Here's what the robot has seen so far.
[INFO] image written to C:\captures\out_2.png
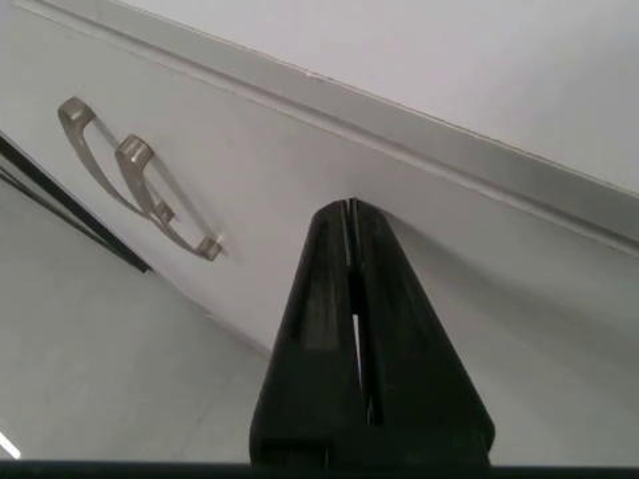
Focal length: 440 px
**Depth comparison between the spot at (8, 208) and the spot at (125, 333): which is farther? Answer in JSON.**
{"result": "spot at (8, 208)"}

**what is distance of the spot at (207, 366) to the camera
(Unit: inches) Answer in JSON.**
{"result_in": 42.8}

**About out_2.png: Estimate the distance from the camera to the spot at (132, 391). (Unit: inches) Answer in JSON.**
{"result_in": 42.6}

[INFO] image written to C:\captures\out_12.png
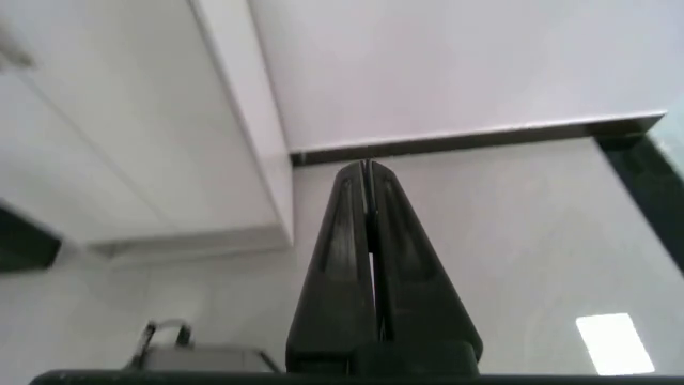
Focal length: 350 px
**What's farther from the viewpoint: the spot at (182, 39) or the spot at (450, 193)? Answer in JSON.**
{"result": "spot at (450, 193)"}

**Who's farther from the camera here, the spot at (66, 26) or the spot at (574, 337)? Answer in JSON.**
{"result": "spot at (574, 337)"}

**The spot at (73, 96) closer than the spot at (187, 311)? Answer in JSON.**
{"result": true}

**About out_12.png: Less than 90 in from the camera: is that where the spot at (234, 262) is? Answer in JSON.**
{"result": true}

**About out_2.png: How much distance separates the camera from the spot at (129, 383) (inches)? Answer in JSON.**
{"result_in": 42.9}

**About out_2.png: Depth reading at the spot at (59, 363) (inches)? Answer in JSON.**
{"result_in": 44.7}

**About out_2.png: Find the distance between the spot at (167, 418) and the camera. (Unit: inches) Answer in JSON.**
{"result_in": 41.1}

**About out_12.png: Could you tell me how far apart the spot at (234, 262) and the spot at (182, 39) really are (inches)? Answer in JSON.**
{"result_in": 30.7}

